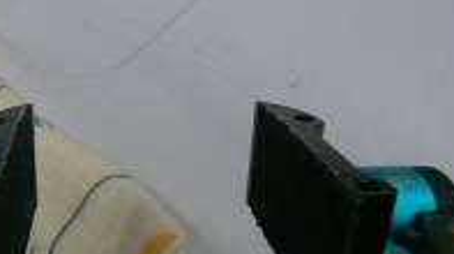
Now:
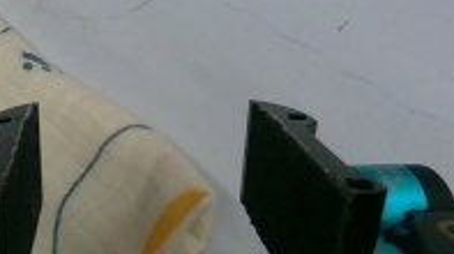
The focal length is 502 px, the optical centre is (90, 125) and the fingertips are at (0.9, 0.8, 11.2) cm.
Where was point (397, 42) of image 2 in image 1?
[342, 98]
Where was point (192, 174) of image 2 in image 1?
[165, 218]
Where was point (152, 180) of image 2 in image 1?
[131, 224]
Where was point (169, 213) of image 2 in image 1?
out of view
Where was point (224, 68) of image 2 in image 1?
[196, 120]
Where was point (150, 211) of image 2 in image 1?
[130, 252]
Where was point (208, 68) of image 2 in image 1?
[181, 121]
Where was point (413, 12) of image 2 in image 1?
[356, 71]
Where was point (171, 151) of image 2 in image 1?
[148, 198]
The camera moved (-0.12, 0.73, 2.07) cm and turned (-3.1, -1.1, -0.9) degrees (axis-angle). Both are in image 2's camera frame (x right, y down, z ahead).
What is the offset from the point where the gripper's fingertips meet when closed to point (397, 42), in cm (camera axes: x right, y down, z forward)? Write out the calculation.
Same point in image 1: (342, 98)
Lens distortion: small
Without the rotation = (342, 98) rotated by (3.1, 1.1, 0.9) degrees = (356, 74)
Disparity in x = 356 - 397 = -41 px
Pixels from centre = 356 - 90 = 266 px
Depth = (focal length * move right - pixels from centre * move ahead) / disparity = (502 * (-0.12) - 266 * 2.07) / (-41) = (-60.24 - 550.62) / (-41) = -610.86 / (-41) = 14.9 cm
Right of the camera = (x - centre x) * depth / focal length = (397 - 90) * 14.9 / 502 = 9.1 cm
Down from the camera = (y - centre y) * depth / focal length = (42 - 125) * 14.9 / 502 = -2.5 cm
Offset = (right, down, depth) - fingertips = (9.1, -2.5, 14.9) - (0.9, 0.8, 11.2) = (8.2, -3.3, 3.7) cm
If I closed now, would that point be between the fingertips? no
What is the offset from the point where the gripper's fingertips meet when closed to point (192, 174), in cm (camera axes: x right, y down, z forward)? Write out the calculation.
Same point in image 1: (165, 218)
Lens distortion: small
Without the rotation = (165, 218) rotated by (3.1, 1.1, 0.9) degrees = (173, 192)
Disparity in x = 173 - 192 = -19 px
Pixels from centre = 173 - 90 = 83 px
Depth = (focal length * move right - pixels from centre * move ahead) / disparity = (502 * (-0.12) - 83 * 2.07) / (-19) = (-60.24 - 171.81) / (-19) = -232.05 / (-19) = 12.2 cm
Right of the camera = (x - centre x) * depth / focal length = (192 - 90) * 12.2 / 502 = 2.5 cm
Down from the camera = (y - centre y) * depth / focal length = (174 - 125) * 12.2 / 502 = 1.2 cm
Offset = (right, down, depth) - fingertips = (2.5, 1.2, 12.2) - (0.9, 0.8, 11.2) = (1.6, 0.4, 1.0) cm
If I closed now, would that point be between the fingertips? maybe
